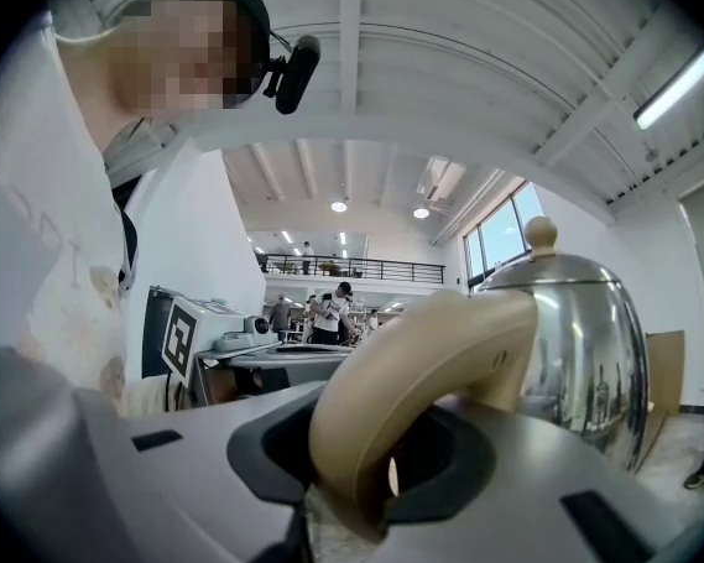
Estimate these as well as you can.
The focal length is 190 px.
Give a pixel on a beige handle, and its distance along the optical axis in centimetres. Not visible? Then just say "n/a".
column 395, row 384, 6 cm
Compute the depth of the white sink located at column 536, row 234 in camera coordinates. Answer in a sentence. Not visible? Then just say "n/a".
n/a
